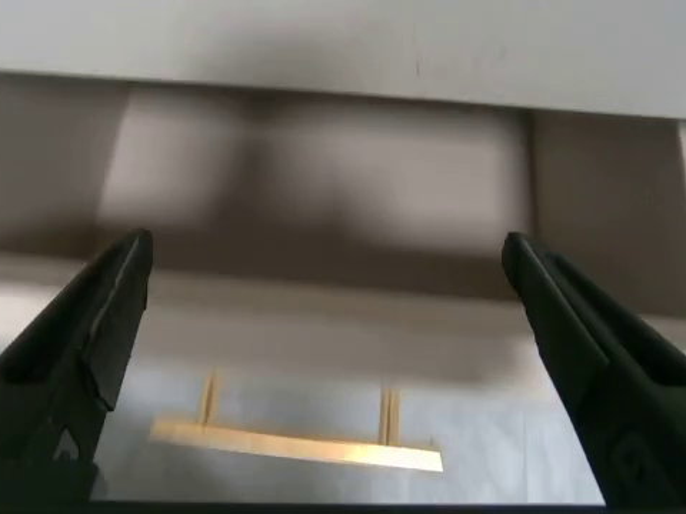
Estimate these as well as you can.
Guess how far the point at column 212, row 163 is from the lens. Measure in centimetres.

It's about 33.8 cm away.

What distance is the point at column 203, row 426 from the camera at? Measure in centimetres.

It's roughly 29.7 cm from the lens.

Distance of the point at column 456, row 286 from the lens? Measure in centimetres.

That's 33.0 cm.

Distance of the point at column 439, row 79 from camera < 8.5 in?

yes

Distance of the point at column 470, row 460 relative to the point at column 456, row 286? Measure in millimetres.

Best guess: 111 mm.

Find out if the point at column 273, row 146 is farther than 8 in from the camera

yes

